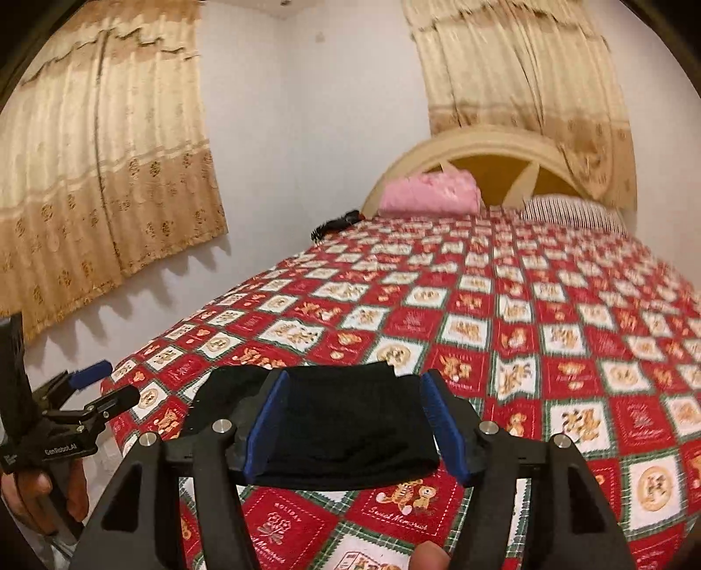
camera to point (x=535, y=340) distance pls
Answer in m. 0.353 m
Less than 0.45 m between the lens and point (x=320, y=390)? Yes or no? yes
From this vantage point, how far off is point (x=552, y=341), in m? 0.337 m
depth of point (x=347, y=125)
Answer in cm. 174.8 cm
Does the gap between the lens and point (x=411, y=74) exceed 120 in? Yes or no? no
